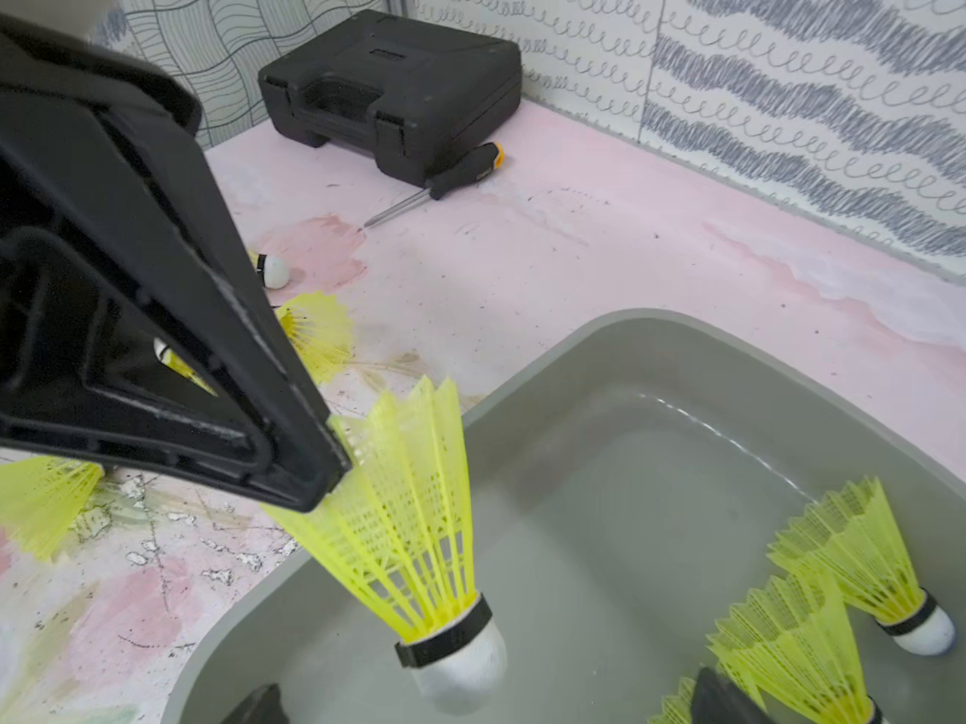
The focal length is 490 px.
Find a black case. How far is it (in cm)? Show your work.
Location: (397, 86)
Edges: (262, 68), (503, 122)
Size in the image = √((503 - 262)² + (122 - 68)²) = 247 px
Actual size ≈ 26.2 cm
Distance from the camera = focal length × actual size / size in the image = 490 × 26.2 / 247 = 52.0 cm
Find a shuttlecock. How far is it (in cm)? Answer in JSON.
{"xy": [845, 536], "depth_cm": 23.3}
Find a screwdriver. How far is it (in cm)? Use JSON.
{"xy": [480, 162], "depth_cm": 48.7}
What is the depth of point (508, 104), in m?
0.549
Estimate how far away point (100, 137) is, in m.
0.089
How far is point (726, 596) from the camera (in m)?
0.270
